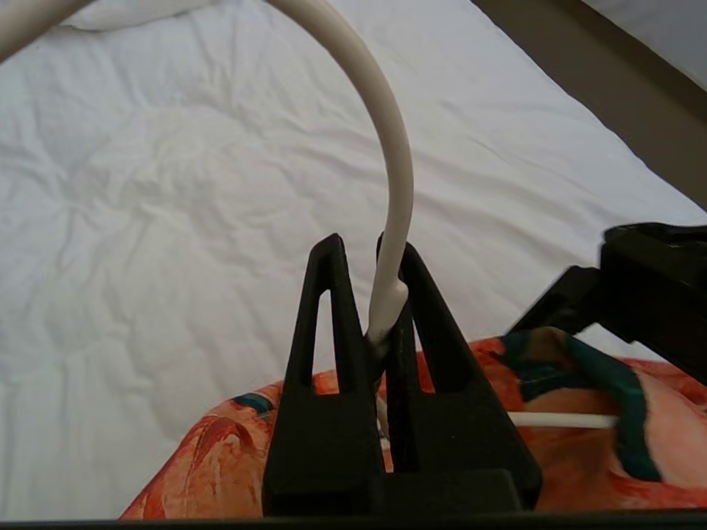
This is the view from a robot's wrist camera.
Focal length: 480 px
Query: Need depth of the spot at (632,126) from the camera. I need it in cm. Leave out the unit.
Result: 144.2
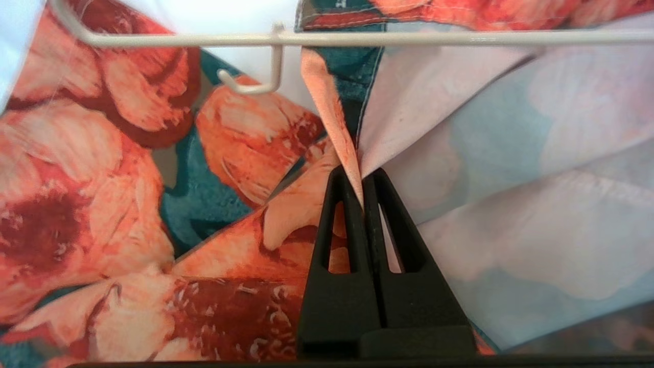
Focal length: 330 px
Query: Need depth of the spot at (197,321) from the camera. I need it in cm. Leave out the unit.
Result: 13.6
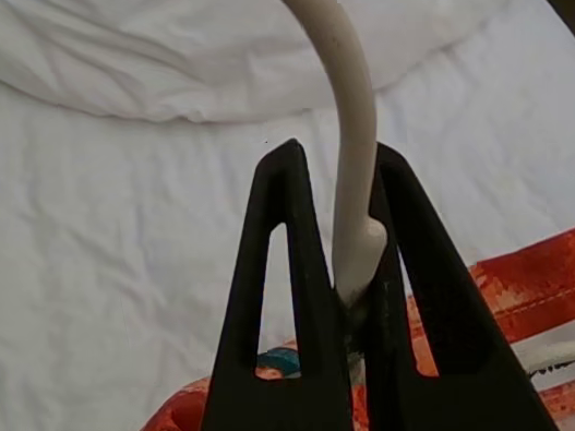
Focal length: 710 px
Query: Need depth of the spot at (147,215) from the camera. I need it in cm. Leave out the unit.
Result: 89.0
